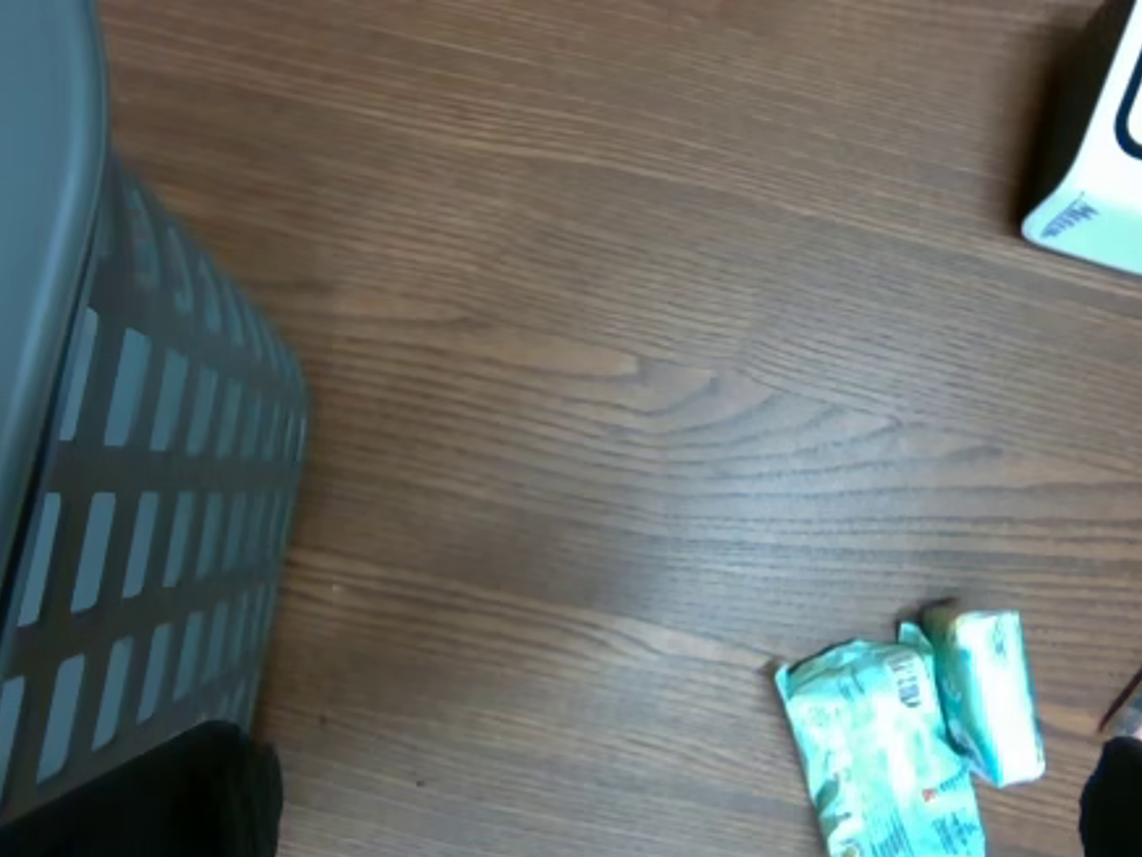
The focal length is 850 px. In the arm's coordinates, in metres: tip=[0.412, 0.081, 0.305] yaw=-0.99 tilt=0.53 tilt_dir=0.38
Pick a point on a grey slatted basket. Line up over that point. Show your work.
Grey slatted basket: at (124, 444)
Spot straight below the gripper: (593, 583)
Offset right in the image: about -0.111 m
Offset up in the image: about 0.046 m
Image right, in the arm's axes = (cos(yaw), sin(yaw)) = (cos(-0.99), sin(-0.99)) = (0.549, -0.836)
Image up, in the arm's axes = (-sin(yaw), cos(yaw)) = (0.836, 0.549)
Move = offset right * image right + offset up * image up = -0.111 * (0.549, -0.836) + 0.046 * (0.836, 0.549) = (-0.022, 0.118) m
New position = tip + move = (0.412, 0.081) + (-0.022, 0.118) = (0.390, 0.199) m
Length of the move = sqrt((-0.022)^2 + 0.118^2) = 0.120 m
Lined up to begin with (within 0.02 m)? 0.120 >= 0.02, so no
